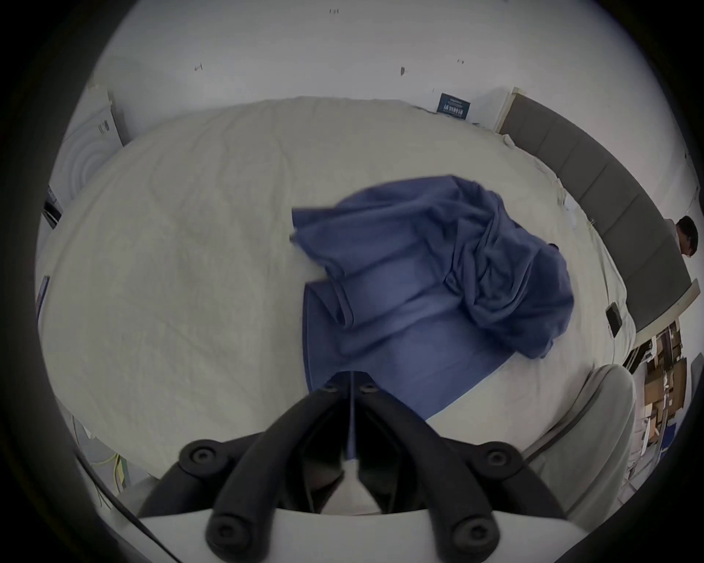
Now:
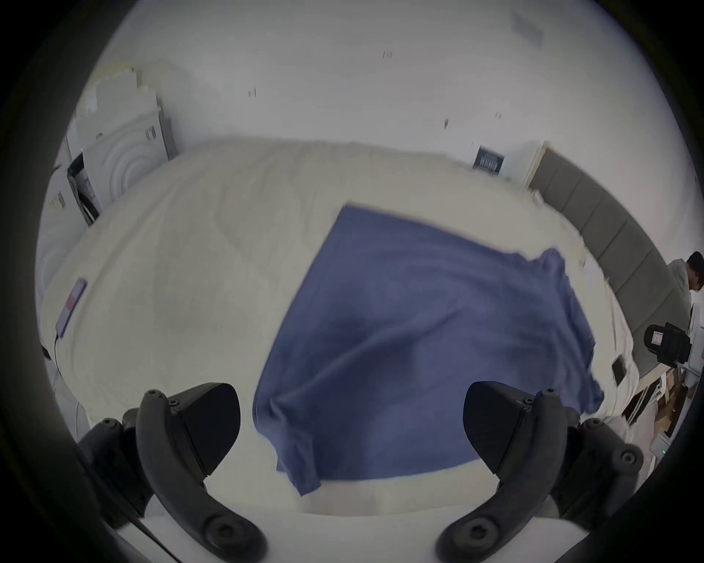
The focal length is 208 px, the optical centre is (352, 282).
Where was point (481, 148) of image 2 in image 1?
[443, 95]
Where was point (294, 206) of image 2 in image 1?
[217, 156]
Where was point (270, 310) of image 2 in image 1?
[170, 255]
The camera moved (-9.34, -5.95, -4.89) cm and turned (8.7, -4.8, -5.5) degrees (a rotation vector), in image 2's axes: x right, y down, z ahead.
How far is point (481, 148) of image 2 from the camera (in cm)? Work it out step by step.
Same point in image 1: (443, 95)
Lens distortion: too large to triangulate
Estimated depth ≈ 83.2 cm
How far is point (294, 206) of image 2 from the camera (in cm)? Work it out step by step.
Same point in image 1: (217, 156)
Lens distortion: too large to triangulate
Estimated depth ≈ 40.6 cm
